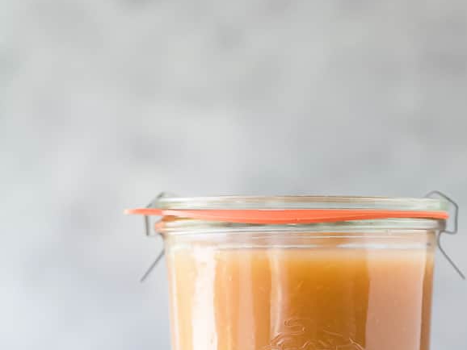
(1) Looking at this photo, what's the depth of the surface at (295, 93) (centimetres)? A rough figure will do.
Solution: Its depth is about 90cm.
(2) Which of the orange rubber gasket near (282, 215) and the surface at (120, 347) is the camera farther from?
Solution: The surface at (120, 347) is more distant.
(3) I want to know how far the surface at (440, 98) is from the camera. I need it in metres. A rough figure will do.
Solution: Looks like 0.91m.
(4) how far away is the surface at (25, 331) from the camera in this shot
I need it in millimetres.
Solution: Roughly 929mm.
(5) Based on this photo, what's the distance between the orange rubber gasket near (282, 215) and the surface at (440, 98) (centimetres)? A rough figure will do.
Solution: Close to 40cm.
